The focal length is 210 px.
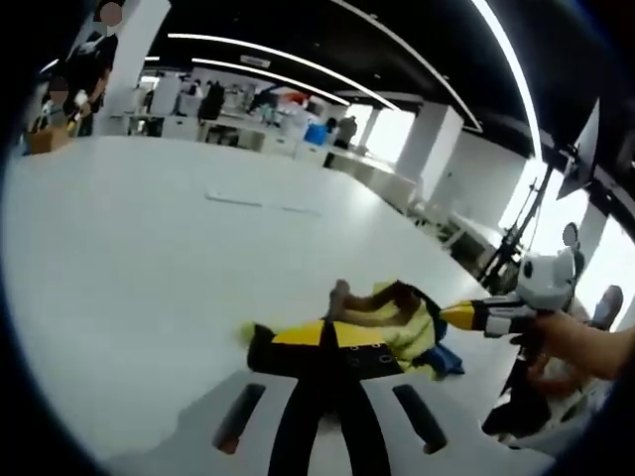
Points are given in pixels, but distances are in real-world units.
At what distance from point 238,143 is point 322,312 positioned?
14.837ft

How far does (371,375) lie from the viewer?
0.064 meters

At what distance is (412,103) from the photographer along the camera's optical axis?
3982 millimetres

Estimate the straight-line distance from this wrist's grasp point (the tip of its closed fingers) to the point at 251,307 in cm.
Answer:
13.5

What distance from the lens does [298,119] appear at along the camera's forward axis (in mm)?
2167

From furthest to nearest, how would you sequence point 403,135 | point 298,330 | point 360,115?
point 360,115
point 403,135
point 298,330

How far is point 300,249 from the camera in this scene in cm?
37.0

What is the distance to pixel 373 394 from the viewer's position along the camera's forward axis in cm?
5.2

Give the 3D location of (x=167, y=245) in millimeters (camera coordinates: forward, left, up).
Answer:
(243, 233, -16)

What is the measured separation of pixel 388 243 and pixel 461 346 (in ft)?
1.059

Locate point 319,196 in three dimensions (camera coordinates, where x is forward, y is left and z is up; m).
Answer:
(0.663, 0.021, 0.120)

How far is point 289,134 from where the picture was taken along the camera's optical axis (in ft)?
7.347

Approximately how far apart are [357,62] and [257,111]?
2.801 m

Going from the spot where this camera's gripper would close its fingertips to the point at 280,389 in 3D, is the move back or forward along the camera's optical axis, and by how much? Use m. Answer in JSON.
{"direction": "back", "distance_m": 0.069}

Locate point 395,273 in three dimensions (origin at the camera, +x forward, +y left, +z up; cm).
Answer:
(41.4, -14.2, -7.9)

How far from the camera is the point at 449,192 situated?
404.7cm

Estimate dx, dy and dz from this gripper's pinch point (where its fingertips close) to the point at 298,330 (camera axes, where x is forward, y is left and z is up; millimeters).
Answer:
(-22, 12, 0)

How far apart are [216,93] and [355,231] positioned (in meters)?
2.157

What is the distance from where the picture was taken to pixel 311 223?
477mm

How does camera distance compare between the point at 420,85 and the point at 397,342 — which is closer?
the point at 397,342

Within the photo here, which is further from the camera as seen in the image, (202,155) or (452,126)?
(452,126)

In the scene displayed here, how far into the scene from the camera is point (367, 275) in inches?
14.68

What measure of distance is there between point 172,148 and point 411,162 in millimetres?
4192

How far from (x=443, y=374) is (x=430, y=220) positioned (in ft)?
11.262

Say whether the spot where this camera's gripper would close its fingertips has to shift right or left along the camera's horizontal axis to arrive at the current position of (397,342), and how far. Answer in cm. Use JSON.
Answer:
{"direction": "right", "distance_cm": 7.3}

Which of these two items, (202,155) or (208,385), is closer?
(208,385)

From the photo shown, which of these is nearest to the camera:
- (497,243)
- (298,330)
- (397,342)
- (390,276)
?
(298,330)
